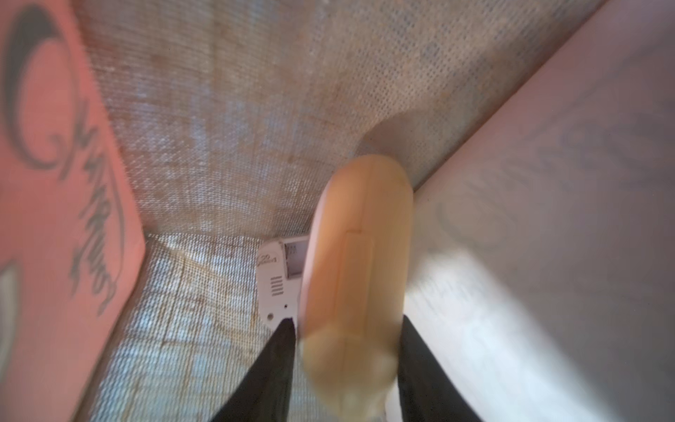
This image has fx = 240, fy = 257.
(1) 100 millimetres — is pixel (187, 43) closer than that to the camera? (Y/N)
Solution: Y
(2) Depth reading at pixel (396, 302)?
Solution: about 79 millimetres
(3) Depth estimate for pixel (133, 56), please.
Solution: about 70 millimetres
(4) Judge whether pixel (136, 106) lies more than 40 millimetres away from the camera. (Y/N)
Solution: Y
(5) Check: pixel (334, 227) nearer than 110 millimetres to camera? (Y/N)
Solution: Y
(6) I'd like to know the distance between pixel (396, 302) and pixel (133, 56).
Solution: about 108 millimetres
